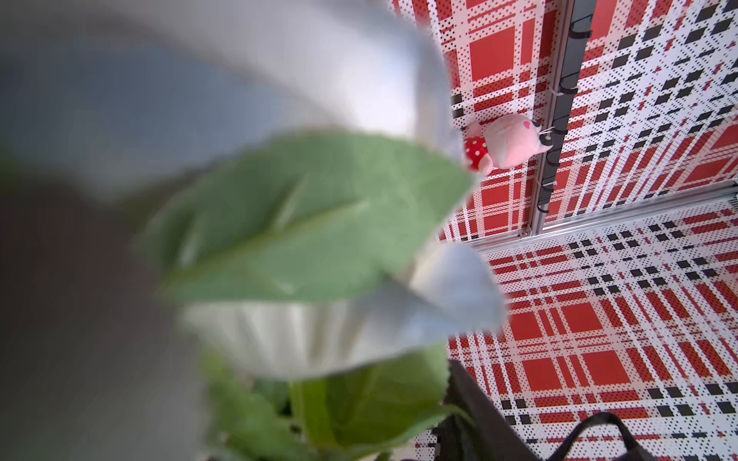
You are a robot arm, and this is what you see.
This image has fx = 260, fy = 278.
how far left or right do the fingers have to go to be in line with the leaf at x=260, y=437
left: 2.7 cm

